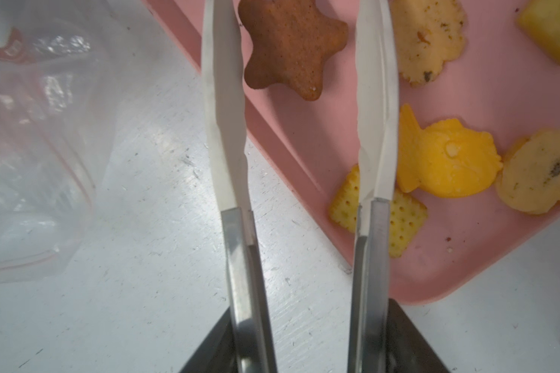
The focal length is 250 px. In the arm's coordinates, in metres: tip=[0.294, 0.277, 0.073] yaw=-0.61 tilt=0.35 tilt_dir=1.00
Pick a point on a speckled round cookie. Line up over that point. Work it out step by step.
Speckled round cookie: pixel (426, 12)
Spot straight below the gripper: (301, 250)
Offset right in the picture ≈ 0.060 m
Offset up in the picture ≈ 0.120 m
Picture right, in the arm's axes = (cos(yaw), sin(yaw)) = (cos(-0.61), sin(-0.61)) = (0.820, -0.573)
Picture up, in the arm's axes = (-sin(yaw), cos(yaw)) = (0.573, 0.820)
Move = offset right × picture right + offset up × picture up = 0.060 × (0.820, -0.573) + 0.120 × (0.573, 0.820) = (0.118, 0.064) m
Goal = tip + move = (0.294, 0.277) + (0.118, 0.064) = (0.412, 0.341) m
Length of the move = √(0.118² + 0.064²) = 0.134 m
Already lined up (within 0.02 m)? 0.134 ≥ 0.02, so no
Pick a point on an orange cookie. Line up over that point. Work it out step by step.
Orange cookie: pixel (296, 37)
Spot straight below the gripper: (301, 250)
Offset right in the picture ≈ -0.004 m
Offset up in the picture ≈ 0.108 m
Picture right, in the arm's axes = (cos(yaw), sin(yaw)) = (cos(-0.61), sin(-0.61)) = (0.820, -0.573)
Picture up, in the arm's axes = (-sin(yaw), cos(yaw)) = (0.573, 0.820)
Move = offset right × picture right + offset up × picture up = -0.004 × (0.820, -0.573) + 0.108 × (0.573, 0.820) = (0.059, 0.091) m
Goal = tip + move = (0.294, 0.277) + (0.059, 0.091) = (0.353, 0.368) m
Length of the move = √(0.059² + 0.091²) = 0.108 m
Already lined up (within 0.02 m)? 0.108 ≥ 0.02, so no
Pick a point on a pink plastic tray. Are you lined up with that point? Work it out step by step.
Pink plastic tray: pixel (504, 89)
Spot straight below the gripper: (301, 250)
Offset right in the picture ≈ 0.105 m
Offset up in the picture ≈ 0.087 m
Picture right, in the arm's axes = (cos(yaw), sin(yaw)) = (cos(-0.61), sin(-0.61)) = (0.820, -0.573)
Picture up, in the arm's axes = (-sin(yaw), cos(yaw)) = (0.573, 0.820)
Move = offset right × picture right + offset up × picture up = 0.105 × (0.820, -0.573) + 0.087 × (0.573, 0.820) = (0.136, 0.011) m
Goal = tip + move = (0.294, 0.277) + (0.136, 0.011) = (0.430, 0.288) m
Length of the move = √(0.136² + 0.011²) = 0.136 m
Lined up (within 0.02 m)? 0.136 ≥ 0.02, so no
